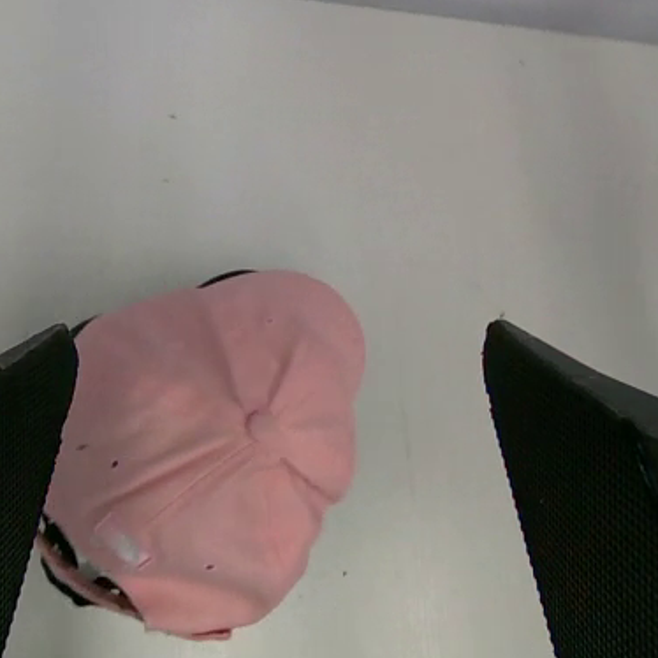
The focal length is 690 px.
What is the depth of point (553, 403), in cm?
11.0
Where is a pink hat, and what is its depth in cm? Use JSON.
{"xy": [206, 456], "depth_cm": 31.2}
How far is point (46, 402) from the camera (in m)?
0.131
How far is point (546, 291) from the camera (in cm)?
68.0
